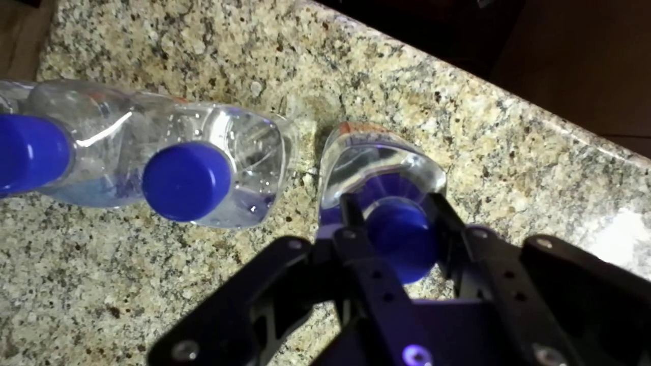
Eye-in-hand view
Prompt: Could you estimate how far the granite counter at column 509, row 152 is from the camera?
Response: 0.318 m.

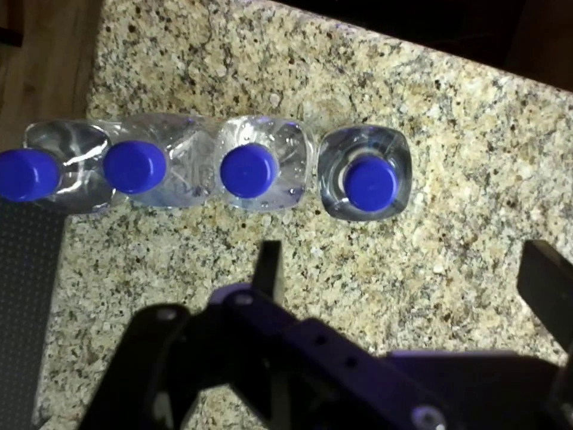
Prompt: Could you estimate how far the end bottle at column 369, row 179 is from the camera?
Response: 0.241 m.

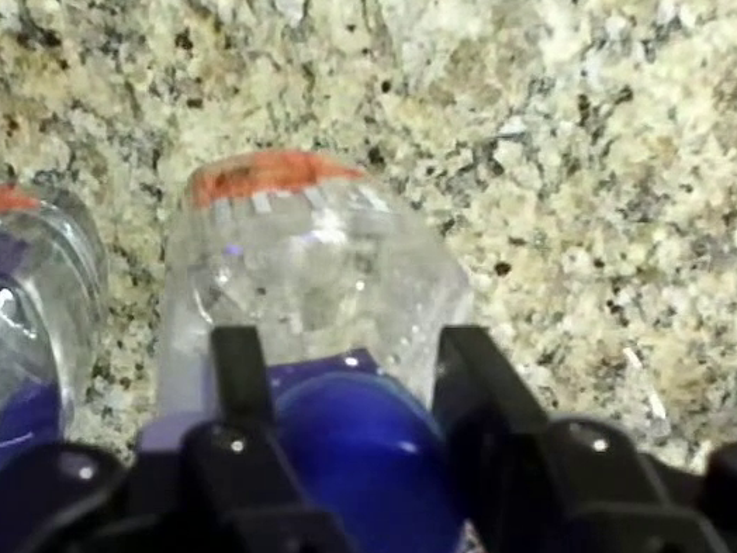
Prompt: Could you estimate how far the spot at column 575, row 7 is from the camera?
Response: 0.349 m.

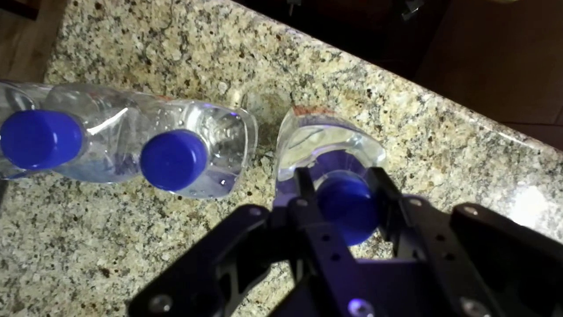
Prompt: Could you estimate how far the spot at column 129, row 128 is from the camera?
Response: 0.204 m.

